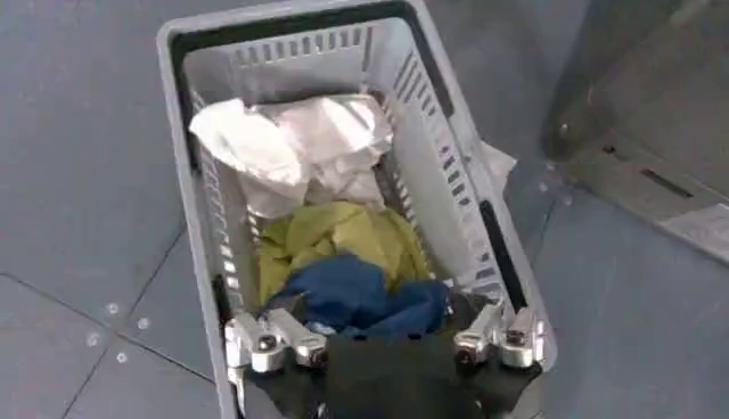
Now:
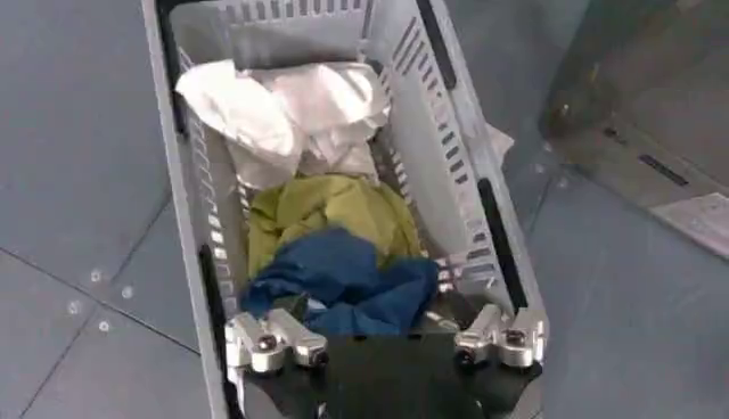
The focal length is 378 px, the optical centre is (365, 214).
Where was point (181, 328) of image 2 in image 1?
[195, 358]
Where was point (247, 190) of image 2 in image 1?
[258, 220]
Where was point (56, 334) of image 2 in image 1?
[75, 366]
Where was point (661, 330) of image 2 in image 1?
[679, 347]
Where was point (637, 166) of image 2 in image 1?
[640, 181]
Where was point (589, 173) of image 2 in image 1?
[594, 190]
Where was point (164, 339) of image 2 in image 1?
[179, 369]
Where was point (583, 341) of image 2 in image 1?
[599, 359]
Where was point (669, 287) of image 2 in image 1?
[684, 301]
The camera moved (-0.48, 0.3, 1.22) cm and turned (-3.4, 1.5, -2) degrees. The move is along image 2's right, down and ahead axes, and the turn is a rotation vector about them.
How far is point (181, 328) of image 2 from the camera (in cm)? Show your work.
Match in image 1: (195, 358)
Lens distortion: small
Corrected for the turn = (195, 358) rotated by (3.4, -1.5, 2) degrees = (182, 328)
Disparity in x = 182 − 181 = 1 px, too small to triangulate
Depth ≈ 49.7 cm
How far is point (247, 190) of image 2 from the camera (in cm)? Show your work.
Match in image 1: (258, 220)
Lens distortion: small
Corrected for the turn = (258, 220) rotated by (3.4, -1.5, 2) degrees = (247, 194)
Disparity in y = 194 − 190 = 4 px, too small to triangulate
Depth ≈ 50.4 cm
